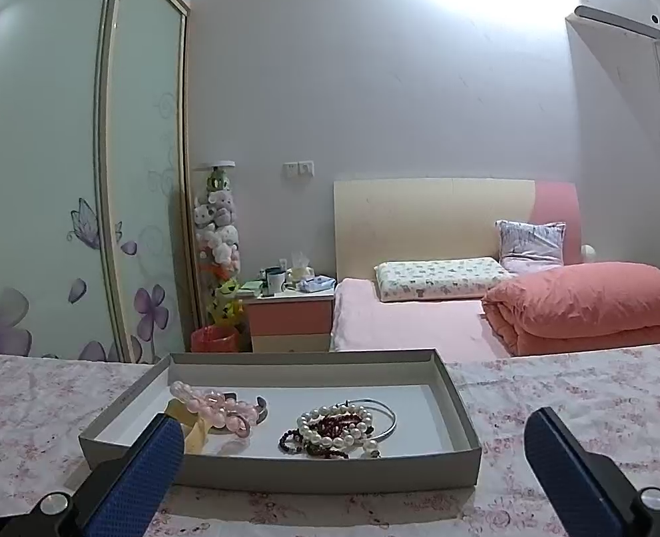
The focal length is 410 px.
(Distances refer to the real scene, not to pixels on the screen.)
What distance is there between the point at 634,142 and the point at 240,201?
2.599m

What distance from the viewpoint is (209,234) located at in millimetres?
2157

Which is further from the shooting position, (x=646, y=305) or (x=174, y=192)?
(x=174, y=192)

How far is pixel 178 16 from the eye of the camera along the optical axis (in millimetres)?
2058

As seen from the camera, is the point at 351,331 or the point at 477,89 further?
the point at 477,89

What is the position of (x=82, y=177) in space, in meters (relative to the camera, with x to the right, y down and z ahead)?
(-0.967, -0.368, 1.373)

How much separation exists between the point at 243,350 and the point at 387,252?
95.3 centimetres

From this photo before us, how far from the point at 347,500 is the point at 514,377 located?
268 millimetres

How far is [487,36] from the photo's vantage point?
2.096 meters

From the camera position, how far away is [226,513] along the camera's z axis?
246mm

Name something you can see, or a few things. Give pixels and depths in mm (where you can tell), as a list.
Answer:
- silver bangle (390, 414)
- shallow grey box tray (330, 473): 259 mm
- pink bead bracelet (210, 400)

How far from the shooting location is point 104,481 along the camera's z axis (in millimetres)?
69

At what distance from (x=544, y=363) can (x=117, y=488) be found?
1.660ft

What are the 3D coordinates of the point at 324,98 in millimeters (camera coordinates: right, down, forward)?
(-44, -975, 2227)

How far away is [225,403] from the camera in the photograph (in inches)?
14.21

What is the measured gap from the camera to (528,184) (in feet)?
7.086

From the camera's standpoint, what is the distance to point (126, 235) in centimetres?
167.3

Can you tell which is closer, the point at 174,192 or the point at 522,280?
the point at 522,280
